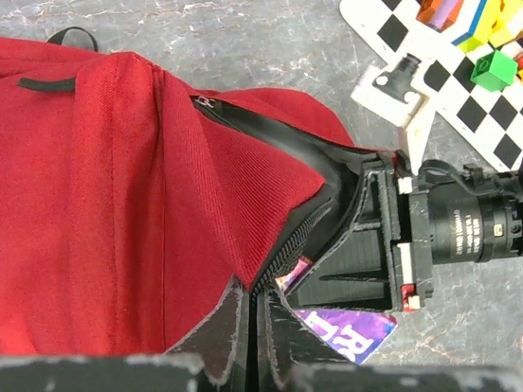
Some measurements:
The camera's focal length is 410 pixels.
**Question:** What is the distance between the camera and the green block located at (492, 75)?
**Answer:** 51.3 cm

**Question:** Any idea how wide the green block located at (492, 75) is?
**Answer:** 5.2 cm

